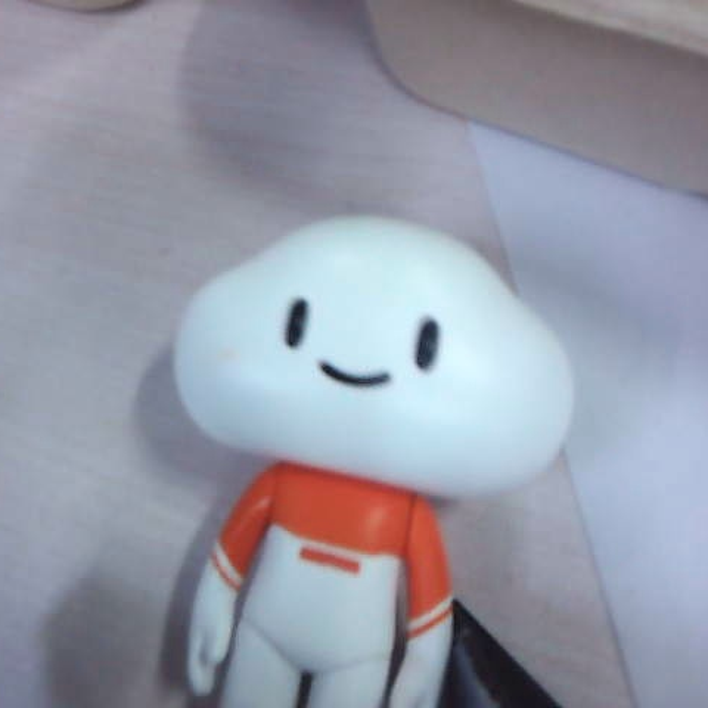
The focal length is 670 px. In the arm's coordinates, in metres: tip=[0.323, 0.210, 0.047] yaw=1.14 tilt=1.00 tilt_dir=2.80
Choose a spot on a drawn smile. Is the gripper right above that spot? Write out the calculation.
Drawn smile: pixel (370, 379)
Spot straight below the gripper: (211, 613)
Error right in the image ≈ 0.023 m
Error up in the image ≈ 0.026 m
Image right, in the arm's axes = (cos(yaw), sin(yaw)) = (cos(1.14), sin(1.14)) = (0.418, 0.909)
Image up, in the arm's axes = (-sin(yaw), cos(yaw)) = (-0.909, 0.418)
Move = error right × image right + error up × image up = 0.023 × (0.418, 0.909) + 0.026 × (-0.909, 0.418) = (-0.014, 0.032) m
New position = tip + move = (0.323, 0.210) + (-0.014, 0.032) = (0.309, 0.242) m
Distance to move = √((-0.014)² + 0.032²) = 0.035 m
Lined up (within 0.02 m)? 0.035 ≥ 0.02, so no
